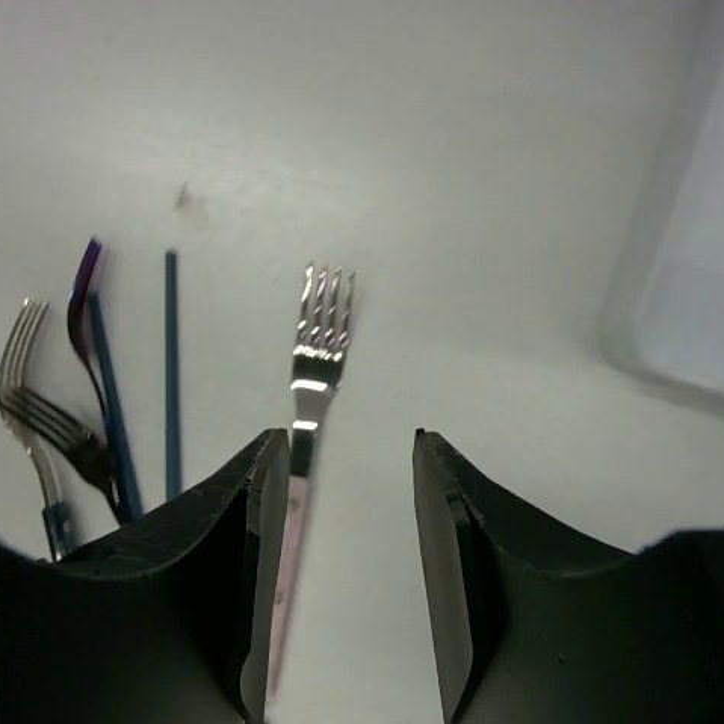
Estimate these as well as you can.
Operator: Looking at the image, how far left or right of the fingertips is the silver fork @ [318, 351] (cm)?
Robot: left 1.5 cm
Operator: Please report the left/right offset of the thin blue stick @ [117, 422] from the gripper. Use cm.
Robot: left 11.0 cm
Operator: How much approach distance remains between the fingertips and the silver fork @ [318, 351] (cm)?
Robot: approximately 10.2 cm
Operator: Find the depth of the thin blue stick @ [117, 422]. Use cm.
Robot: approximately 28.1 cm
